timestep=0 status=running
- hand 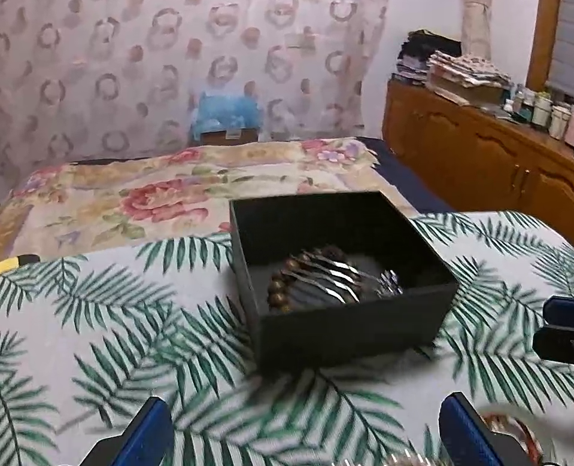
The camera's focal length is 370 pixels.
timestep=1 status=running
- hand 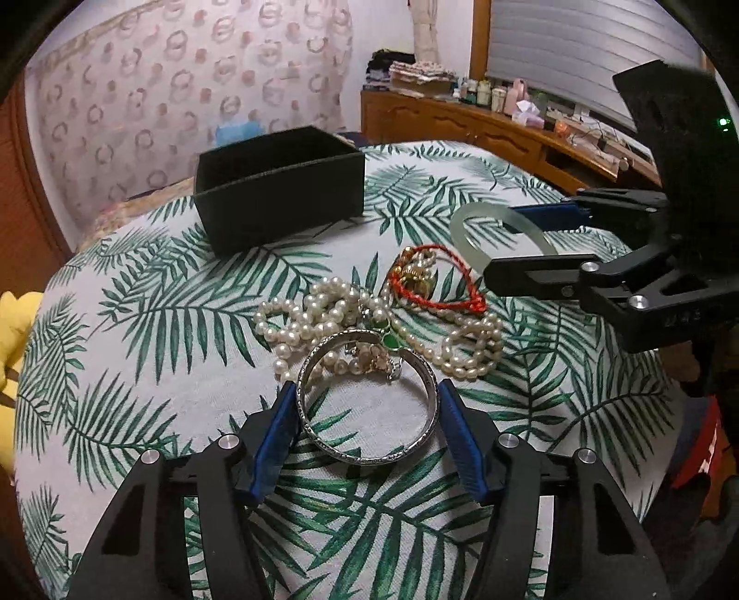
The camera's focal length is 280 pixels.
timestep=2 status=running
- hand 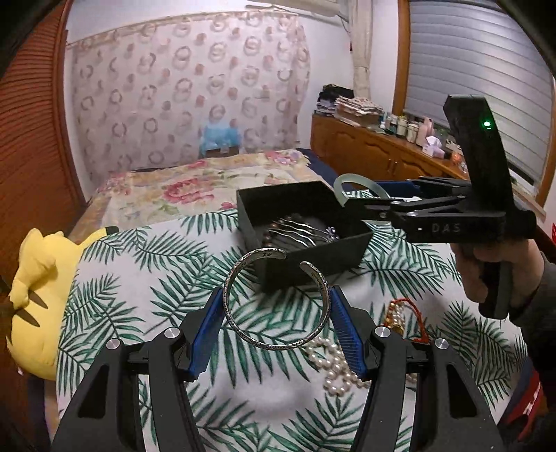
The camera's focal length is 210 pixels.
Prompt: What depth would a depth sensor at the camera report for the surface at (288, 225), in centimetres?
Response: Approx. 29.6cm

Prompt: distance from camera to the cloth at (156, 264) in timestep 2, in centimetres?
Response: Approx. 24.2cm

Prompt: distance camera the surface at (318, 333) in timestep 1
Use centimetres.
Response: Approx. 14.2cm

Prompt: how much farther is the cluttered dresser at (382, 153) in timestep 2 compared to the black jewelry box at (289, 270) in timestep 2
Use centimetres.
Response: Approx. 115.5cm

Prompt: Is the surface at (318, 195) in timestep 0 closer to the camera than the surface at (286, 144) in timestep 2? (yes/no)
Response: Yes

